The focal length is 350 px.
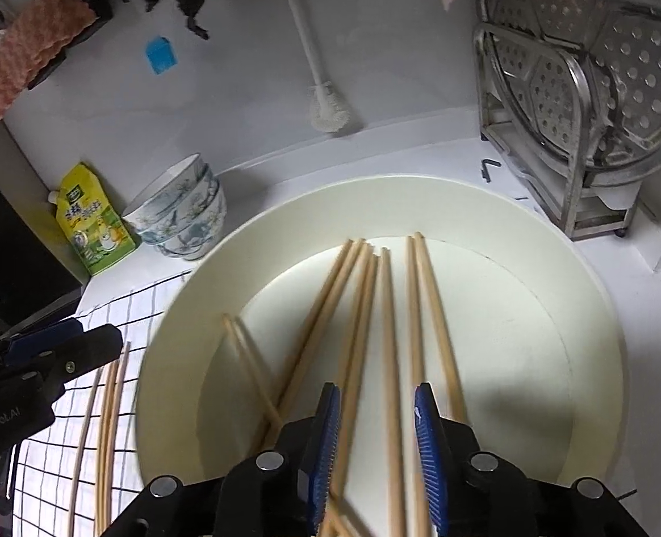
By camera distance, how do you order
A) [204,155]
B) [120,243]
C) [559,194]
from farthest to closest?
[120,243] → [204,155] → [559,194]

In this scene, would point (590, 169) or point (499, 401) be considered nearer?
point (499, 401)

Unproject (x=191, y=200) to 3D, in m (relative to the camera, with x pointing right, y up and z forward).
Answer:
(-0.152, 0.077, 0.357)

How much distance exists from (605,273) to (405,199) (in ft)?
0.603

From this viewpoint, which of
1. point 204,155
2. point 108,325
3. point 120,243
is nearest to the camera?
point 108,325

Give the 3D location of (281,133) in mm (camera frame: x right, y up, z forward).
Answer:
(-68, 179, 435)

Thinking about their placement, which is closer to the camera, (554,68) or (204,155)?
(554,68)

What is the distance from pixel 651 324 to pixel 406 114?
0.365 m

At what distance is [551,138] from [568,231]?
8.7 cm

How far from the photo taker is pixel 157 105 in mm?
390

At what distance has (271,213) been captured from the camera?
277 millimetres

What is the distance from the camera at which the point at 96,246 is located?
19.49 inches

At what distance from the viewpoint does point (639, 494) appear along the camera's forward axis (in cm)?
11.4

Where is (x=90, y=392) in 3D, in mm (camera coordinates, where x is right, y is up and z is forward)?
(-303, -136, 335)

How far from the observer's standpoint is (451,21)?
0.318 m

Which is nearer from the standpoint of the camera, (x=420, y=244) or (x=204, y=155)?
(x=420, y=244)

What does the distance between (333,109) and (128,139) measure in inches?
11.56

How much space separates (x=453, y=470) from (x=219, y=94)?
0.456m

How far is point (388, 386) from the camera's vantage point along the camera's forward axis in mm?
206

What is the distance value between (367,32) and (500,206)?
0.275m

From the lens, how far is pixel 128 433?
276mm

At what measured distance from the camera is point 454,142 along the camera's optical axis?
1.385ft

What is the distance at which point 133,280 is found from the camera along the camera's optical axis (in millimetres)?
455
